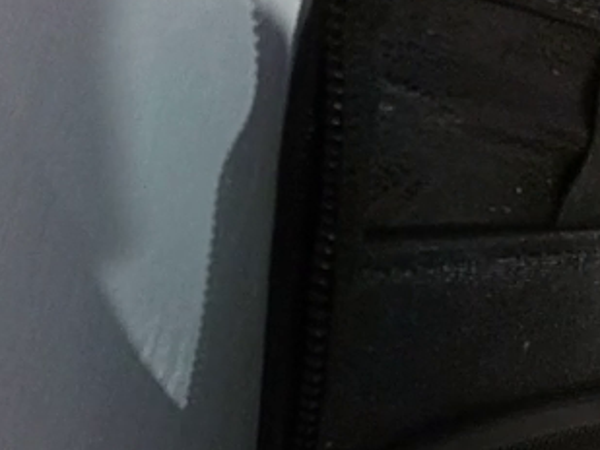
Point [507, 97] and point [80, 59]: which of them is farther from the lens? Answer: That would be point [507, 97].
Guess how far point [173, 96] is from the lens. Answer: 0.070 m, roughly.
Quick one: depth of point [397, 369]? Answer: Depth: 0.088 m.
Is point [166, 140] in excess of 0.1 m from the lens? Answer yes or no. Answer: No.
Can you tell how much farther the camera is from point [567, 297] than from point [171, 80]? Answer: I'd say 0.036 m.
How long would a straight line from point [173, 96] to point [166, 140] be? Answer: About 0.005 m.
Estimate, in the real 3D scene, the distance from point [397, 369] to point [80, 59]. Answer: They're about 0.056 m apart.
